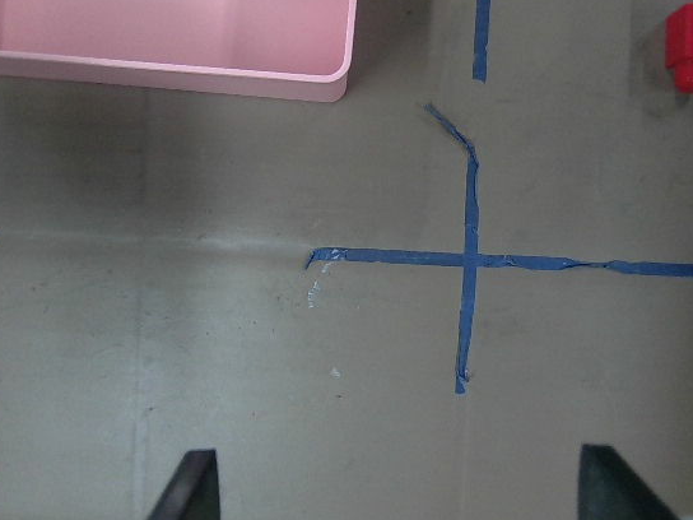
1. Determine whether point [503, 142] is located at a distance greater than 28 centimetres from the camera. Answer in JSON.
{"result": true}
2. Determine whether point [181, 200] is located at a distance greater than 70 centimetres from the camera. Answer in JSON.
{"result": false}
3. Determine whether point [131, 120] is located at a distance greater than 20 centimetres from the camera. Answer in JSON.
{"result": true}
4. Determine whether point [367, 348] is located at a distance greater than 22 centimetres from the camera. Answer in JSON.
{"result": true}
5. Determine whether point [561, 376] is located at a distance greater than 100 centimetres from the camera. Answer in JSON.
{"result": false}
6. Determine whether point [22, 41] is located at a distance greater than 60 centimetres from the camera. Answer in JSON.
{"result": false}
